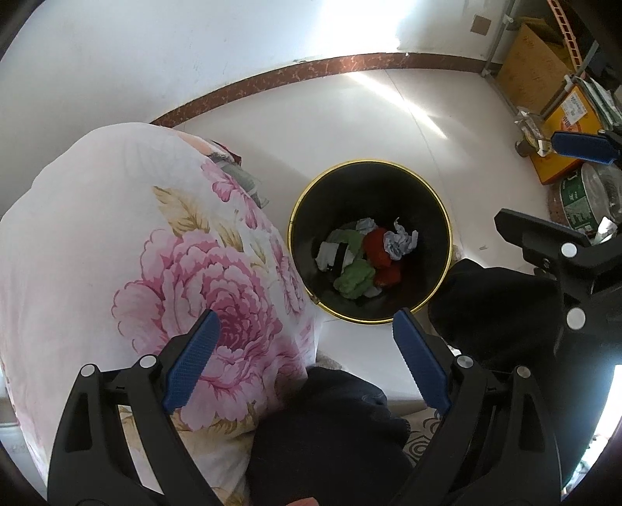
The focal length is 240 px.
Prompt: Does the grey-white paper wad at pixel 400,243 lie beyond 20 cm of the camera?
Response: Yes

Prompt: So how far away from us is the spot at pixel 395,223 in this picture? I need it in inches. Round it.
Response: Around 20 in

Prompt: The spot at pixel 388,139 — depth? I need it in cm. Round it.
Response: Around 65 cm

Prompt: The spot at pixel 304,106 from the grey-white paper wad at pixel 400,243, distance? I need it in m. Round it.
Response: Around 0.56 m

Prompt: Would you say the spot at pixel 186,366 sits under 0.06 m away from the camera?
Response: No

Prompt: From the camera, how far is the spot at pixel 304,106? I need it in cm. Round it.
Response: Around 71 cm

